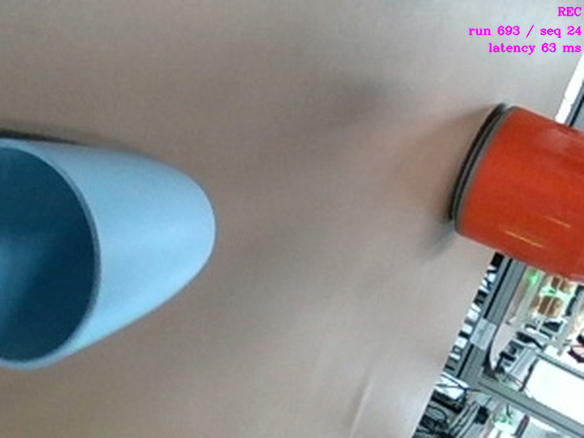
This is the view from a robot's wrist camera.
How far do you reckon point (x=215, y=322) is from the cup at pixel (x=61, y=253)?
approximately 20 centimetres
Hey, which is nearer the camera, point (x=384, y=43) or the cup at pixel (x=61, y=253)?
the cup at pixel (x=61, y=253)
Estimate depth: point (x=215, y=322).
approximately 50 centimetres
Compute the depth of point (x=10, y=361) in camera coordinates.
approximately 27 centimetres
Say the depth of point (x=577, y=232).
approximately 87 centimetres
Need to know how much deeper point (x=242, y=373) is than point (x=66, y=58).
approximately 29 centimetres
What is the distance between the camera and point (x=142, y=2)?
approximately 32 centimetres
